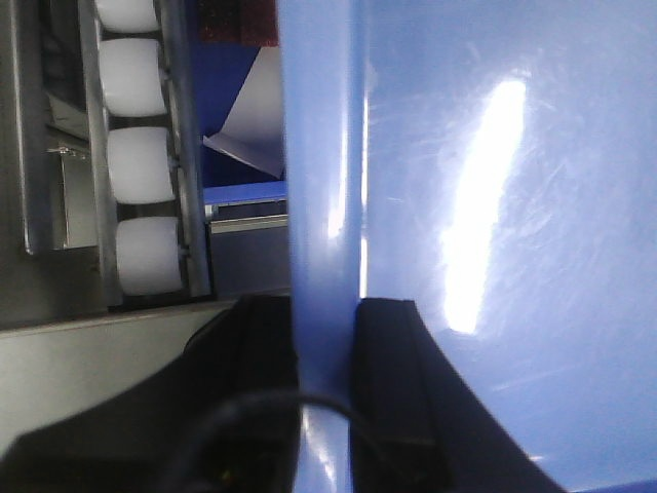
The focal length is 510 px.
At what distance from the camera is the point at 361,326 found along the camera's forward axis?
9.6 centimetres

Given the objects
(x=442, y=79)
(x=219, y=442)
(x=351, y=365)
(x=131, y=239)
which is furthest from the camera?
(x=131, y=239)

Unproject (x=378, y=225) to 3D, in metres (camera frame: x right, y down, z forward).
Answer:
(0.018, 0.001, 0.151)

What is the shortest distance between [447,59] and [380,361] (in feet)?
0.312

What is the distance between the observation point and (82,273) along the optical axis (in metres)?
0.230

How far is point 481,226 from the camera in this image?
154 mm

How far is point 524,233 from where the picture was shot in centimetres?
15.5

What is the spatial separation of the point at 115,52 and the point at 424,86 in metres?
0.142

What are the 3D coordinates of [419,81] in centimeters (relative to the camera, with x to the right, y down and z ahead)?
(2.9, -4.0, 14.4)

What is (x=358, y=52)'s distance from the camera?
0.097m

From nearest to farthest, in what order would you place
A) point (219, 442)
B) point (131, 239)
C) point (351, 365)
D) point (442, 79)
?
point (219, 442)
point (351, 365)
point (442, 79)
point (131, 239)

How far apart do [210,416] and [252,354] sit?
0.057 ft

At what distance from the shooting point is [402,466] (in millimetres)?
66

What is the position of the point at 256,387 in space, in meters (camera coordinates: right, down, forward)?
(-0.009, 0.024, 0.075)

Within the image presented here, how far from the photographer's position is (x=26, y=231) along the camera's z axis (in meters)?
0.233

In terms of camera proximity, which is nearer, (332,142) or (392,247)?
(332,142)

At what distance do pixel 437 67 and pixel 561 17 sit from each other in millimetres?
38

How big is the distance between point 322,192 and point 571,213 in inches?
3.68

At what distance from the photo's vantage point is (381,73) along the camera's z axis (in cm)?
14.3

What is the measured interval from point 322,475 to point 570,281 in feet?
0.320

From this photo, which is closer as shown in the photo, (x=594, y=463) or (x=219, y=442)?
(x=219, y=442)

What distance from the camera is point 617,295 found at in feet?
0.536
